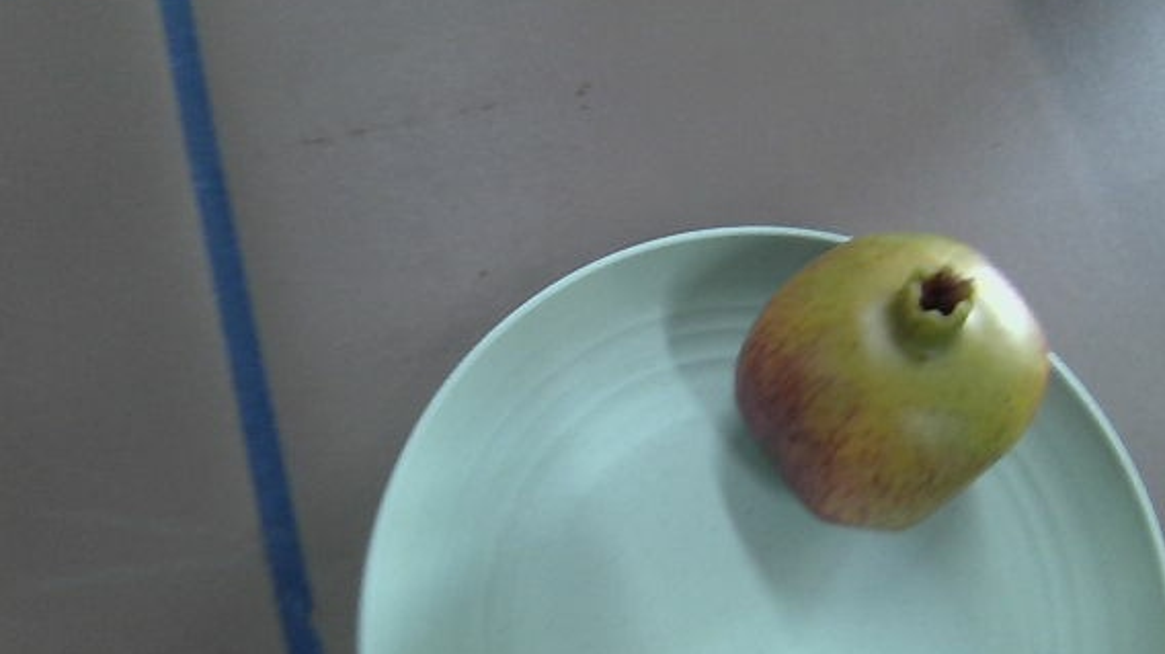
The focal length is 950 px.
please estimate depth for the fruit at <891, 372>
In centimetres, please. 22.7 centimetres, roughly.
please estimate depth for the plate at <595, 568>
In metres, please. Somewhere near 0.277 metres.
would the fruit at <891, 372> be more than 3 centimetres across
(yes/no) yes
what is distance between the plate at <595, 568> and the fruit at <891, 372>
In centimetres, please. It comes to 10.2 centimetres.
